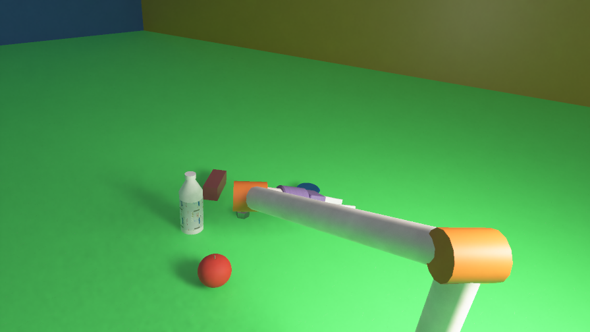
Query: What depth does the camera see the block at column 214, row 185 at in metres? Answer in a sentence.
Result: It's roughly 1.217 m from the lens.
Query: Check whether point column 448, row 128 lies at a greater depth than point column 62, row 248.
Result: Yes
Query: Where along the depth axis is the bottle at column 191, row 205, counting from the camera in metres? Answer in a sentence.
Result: I'd estimate 1.012 m.
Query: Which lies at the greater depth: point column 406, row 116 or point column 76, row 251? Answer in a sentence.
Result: Point column 406, row 116 is the more distant one.
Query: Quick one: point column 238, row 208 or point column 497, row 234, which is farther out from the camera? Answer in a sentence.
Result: The farther one is point column 238, row 208.
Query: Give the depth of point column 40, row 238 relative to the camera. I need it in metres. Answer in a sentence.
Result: It's about 0.981 m away.
